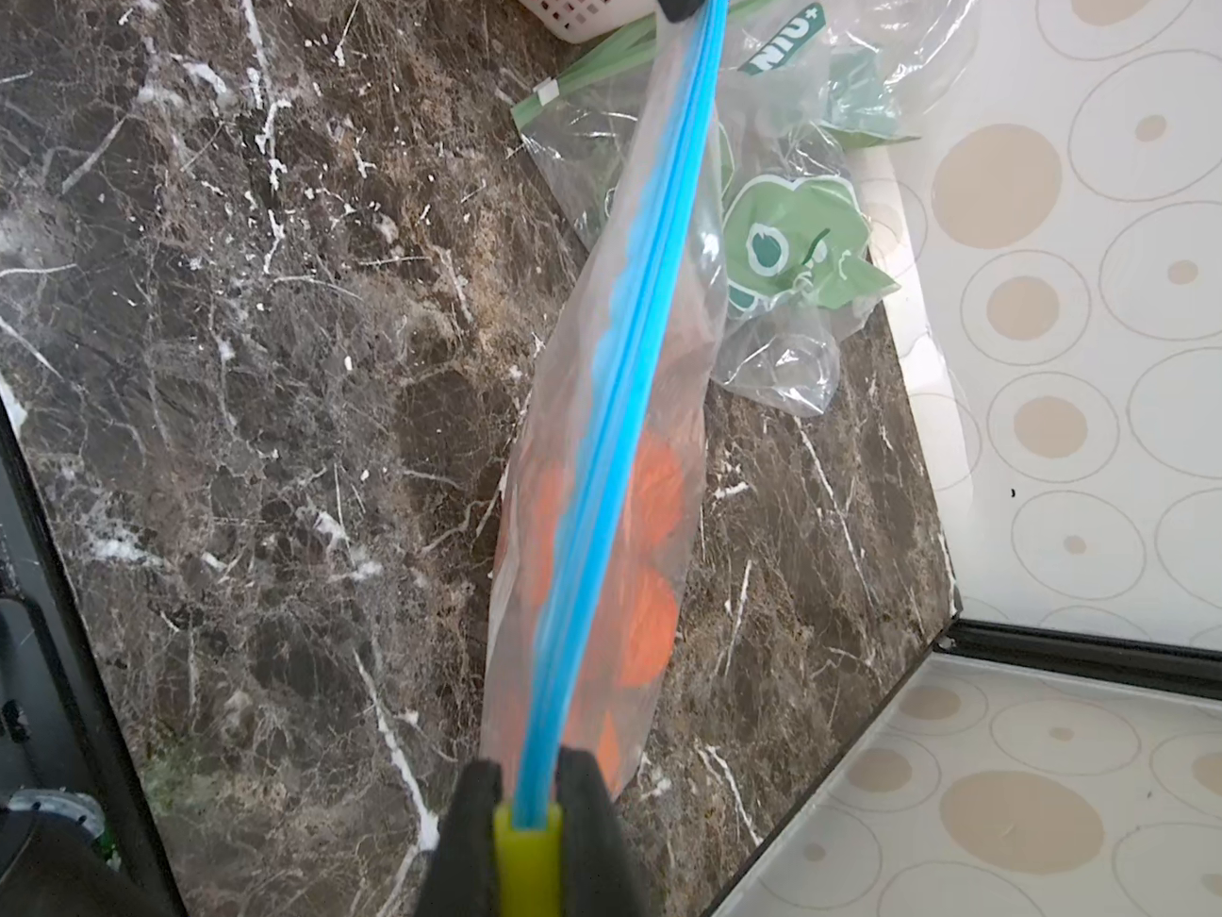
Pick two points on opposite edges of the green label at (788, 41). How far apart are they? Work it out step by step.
Physical span ≈ 6.3 cm
Endpoints: (753, 74), (822, 9)
Apparent span = √((822 - 753)² + (74 - 9)²) = 95 px
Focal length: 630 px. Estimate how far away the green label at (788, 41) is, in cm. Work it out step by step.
Distance from the camera = focal length · physical span / apparent span = 630 · 6.3 / 95 = 41.8 cm
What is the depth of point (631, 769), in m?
0.399
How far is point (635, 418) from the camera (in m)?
0.104
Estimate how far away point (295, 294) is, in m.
0.326
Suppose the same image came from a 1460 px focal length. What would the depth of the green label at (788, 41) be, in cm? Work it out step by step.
Distance from the camera = focal length · physical span / apparent span = 1460 · 6.3 / 95 = 96.8 cm
